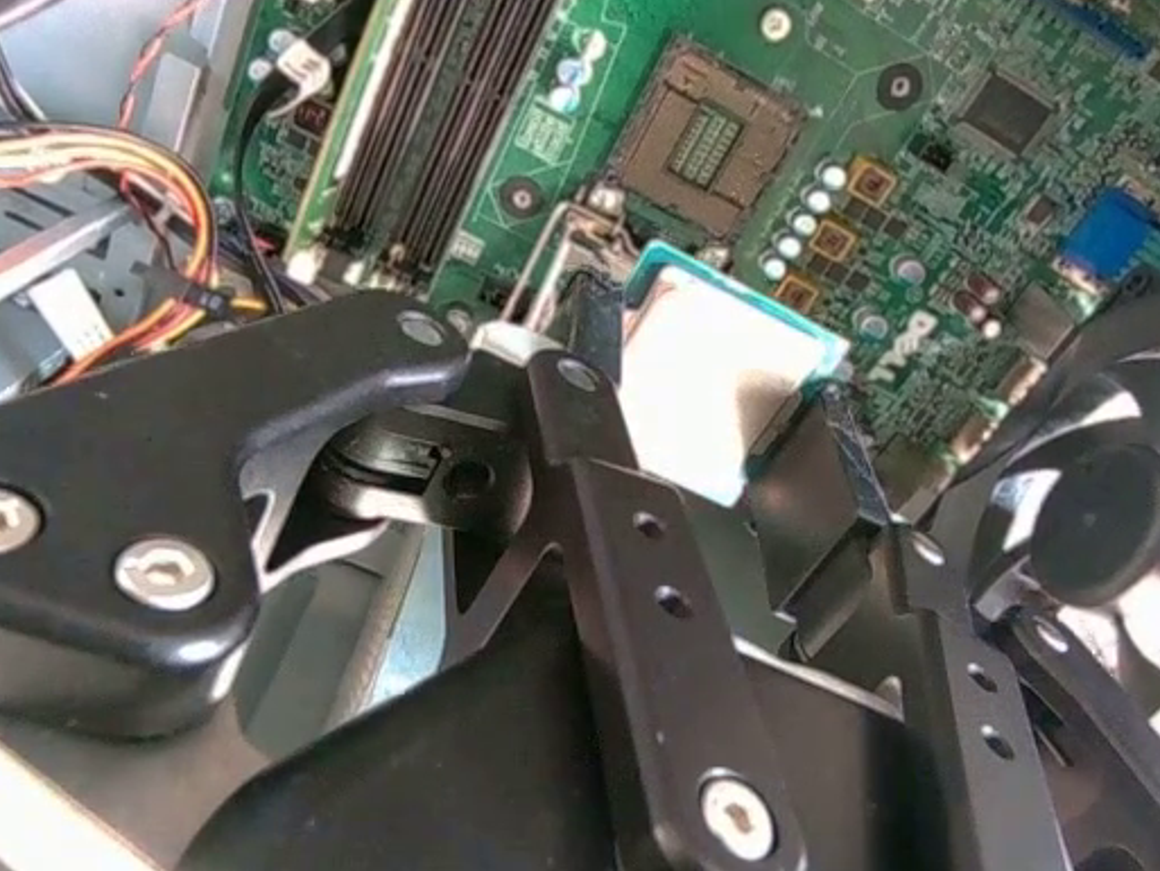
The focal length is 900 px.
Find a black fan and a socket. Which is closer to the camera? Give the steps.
Black fan: at (1138, 512), depth ≈ 17.8 cm
Socket: at (706, 132), depth ≈ 24.2 cm
Depths: 17.8 < 24.2
Closer to the camera: black fan
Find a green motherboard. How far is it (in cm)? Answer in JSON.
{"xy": [1002, 35], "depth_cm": 23.0}
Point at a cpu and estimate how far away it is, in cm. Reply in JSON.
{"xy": [713, 363], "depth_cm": 14.8}
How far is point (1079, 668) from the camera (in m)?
0.114
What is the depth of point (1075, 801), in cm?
10.4
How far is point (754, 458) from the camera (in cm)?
15.6
